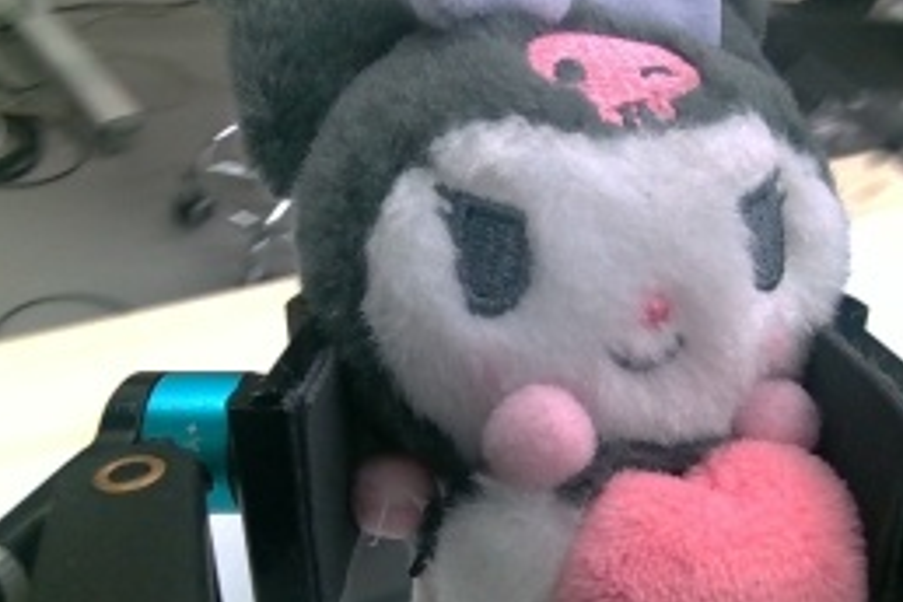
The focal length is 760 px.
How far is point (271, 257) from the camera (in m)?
1.259
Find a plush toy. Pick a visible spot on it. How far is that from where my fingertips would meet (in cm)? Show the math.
Where the fingertips would meet: at (565, 379), depth ≈ 11.4 cm
Plush toy: at (523, 127), depth ≈ 7.7 cm
Ahead = object depth − fingertip depth = 7.7 − 11.4 = -3.7 cm
Right of the fingertips ≈ -0.7 cm
Down from the fingertips ≈ -2.8 cm
Distance = √(ahead² + right² + down²) = √((-3.7)² + (-0.7)² + (-2.8)²) = 4.7 cm
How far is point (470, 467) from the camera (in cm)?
8.1
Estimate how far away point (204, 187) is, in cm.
131.5
